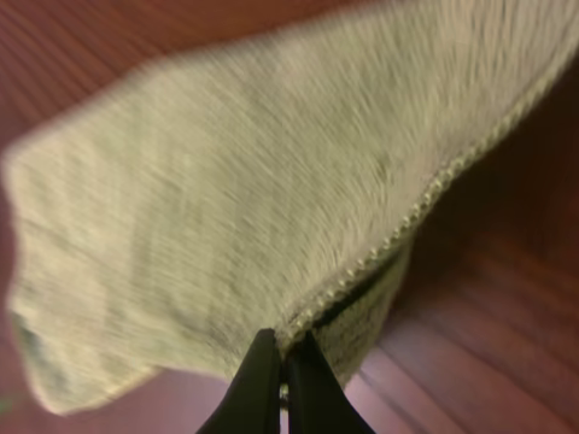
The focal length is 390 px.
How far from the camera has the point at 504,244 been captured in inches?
4.64

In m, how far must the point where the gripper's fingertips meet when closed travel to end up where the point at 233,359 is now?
0.089

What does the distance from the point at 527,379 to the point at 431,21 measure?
112mm

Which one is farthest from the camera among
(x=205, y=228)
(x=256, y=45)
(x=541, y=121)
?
(x=205, y=228)

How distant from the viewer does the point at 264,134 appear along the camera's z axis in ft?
0.504

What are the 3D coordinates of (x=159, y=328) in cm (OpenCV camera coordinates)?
(-6.7, 5.8, 20.1)

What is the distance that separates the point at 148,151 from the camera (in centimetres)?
19.1

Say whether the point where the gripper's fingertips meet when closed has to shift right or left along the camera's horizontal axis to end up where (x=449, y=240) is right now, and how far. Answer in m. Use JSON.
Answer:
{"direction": "right", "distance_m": 0.054}

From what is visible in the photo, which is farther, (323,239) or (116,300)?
(116,300)

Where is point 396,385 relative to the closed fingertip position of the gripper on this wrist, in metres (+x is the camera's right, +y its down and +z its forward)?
(0.041, 0.026, 0.046)

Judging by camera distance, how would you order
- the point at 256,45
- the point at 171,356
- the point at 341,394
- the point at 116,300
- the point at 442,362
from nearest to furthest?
1. the point at 341,394
2. the point at 442,362
3. the point at 256,45
4. the point at 171,356
5. the point at 116,300

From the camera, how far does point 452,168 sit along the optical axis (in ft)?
0.394

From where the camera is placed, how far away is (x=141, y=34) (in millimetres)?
193

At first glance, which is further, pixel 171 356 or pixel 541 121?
pixel 171 356

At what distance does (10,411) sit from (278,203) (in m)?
0.348

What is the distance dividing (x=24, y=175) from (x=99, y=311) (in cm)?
11.9

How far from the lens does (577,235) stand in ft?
0.355

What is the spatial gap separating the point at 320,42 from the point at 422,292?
3.69 inches

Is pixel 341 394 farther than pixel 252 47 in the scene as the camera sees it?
No

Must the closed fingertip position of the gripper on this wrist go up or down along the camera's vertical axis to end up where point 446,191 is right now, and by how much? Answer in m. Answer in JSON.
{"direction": "up", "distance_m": 0.042}

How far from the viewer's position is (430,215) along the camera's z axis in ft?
0.416

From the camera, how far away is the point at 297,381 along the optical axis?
0.222 ft

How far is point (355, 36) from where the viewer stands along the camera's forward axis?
13.2cm

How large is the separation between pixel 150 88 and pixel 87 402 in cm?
21.0

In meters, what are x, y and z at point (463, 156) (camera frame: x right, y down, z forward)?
(0.052, -0.018, 0.118)

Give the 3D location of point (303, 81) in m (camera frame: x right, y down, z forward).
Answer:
(0.005, -0.050, 0.143)
